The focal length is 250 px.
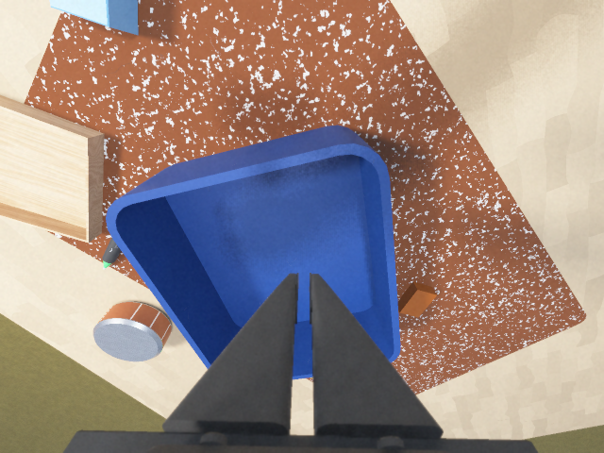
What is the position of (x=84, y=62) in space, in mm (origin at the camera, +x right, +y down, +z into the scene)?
(-173, -130, 200)

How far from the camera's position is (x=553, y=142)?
23.2 cm

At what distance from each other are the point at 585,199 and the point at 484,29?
0.686ft

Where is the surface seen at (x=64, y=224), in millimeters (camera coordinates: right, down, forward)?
(-251, -2, 266)

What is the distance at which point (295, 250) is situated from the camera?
0.943 feet

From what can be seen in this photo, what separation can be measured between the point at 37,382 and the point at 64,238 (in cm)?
228.7

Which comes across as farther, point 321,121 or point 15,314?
point 15,314

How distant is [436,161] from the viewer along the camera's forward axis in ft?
0.787

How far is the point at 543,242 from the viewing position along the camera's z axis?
0.941ft

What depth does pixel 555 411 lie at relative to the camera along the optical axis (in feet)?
1.581

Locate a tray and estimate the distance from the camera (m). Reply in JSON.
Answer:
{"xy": [50, 172], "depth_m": 0.241}

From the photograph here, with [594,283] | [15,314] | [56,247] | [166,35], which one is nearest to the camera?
[166,35]

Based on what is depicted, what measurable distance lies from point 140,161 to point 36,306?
0.280 metres

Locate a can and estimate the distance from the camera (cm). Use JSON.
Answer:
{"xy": [132, 331], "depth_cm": 31.0}

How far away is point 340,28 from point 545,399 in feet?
2.230

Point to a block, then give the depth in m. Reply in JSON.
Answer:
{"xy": [416, 299], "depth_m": 0.311}

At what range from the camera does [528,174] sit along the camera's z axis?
24.7 cm

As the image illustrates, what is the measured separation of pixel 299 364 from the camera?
294 mm

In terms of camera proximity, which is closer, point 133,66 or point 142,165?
point 133,66

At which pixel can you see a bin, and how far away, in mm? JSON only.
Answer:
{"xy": [266, 237], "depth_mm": 278}

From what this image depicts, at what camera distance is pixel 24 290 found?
32.2cm
